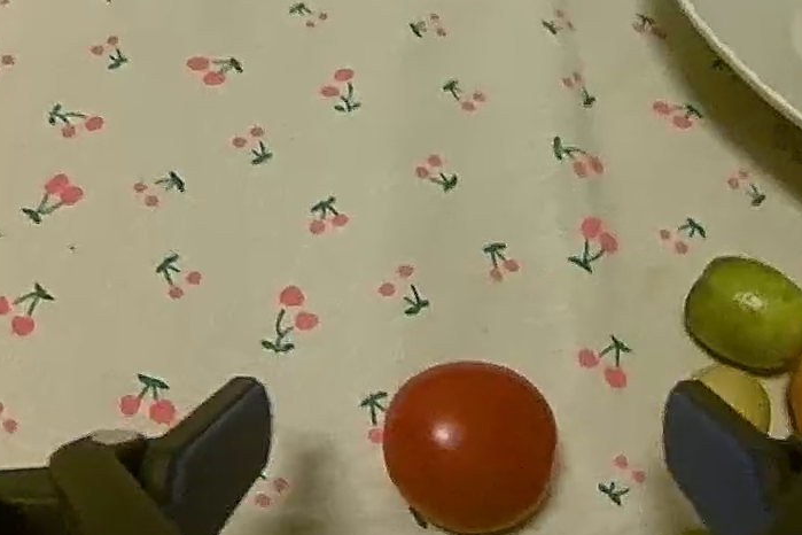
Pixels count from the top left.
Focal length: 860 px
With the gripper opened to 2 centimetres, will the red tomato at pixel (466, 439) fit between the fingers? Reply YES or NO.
NO.

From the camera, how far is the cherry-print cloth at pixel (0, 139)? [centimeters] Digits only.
22.7

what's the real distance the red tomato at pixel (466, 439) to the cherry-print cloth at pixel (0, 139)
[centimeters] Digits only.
16.5

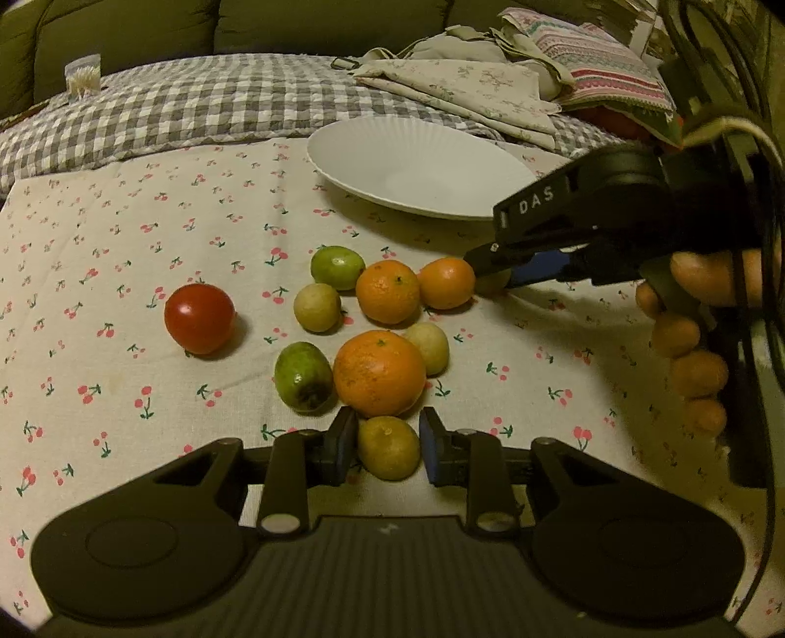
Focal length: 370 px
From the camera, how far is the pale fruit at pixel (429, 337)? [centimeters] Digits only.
18.8

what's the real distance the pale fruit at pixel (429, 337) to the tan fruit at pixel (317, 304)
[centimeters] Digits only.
6.2

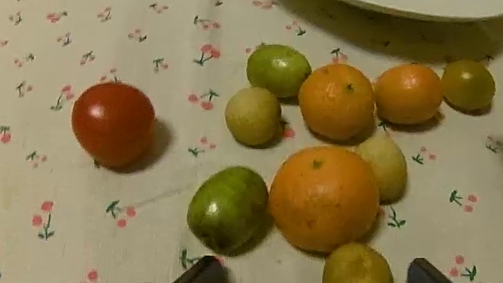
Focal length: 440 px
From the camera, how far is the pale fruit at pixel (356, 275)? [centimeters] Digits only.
14.9

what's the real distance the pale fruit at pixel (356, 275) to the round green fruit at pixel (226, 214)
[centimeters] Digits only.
5.2

